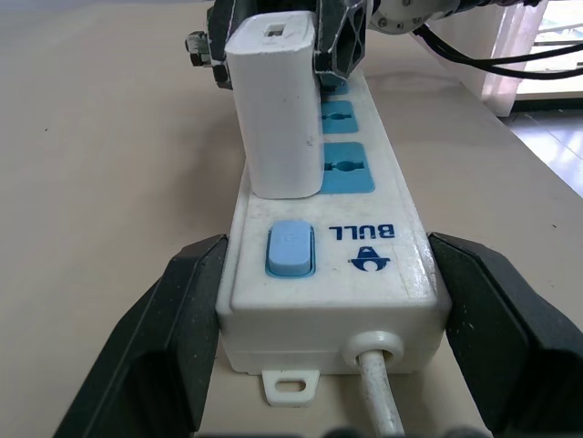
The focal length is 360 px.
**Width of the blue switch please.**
Approximately 0.5 in

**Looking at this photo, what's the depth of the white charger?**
Approximately 3.7 in

